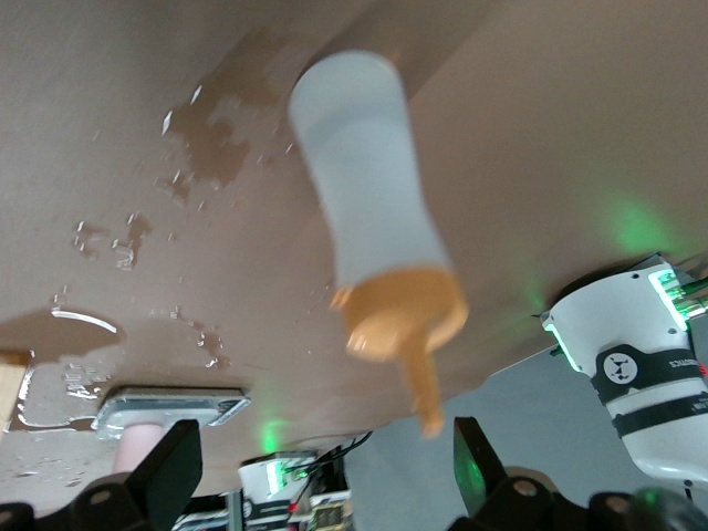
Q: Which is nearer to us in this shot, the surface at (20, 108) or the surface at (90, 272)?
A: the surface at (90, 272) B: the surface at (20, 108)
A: B
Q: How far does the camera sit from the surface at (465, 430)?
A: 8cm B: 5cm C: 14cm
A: C
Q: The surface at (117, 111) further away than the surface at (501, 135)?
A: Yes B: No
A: B
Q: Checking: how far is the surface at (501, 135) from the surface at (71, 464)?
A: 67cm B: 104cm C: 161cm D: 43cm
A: B
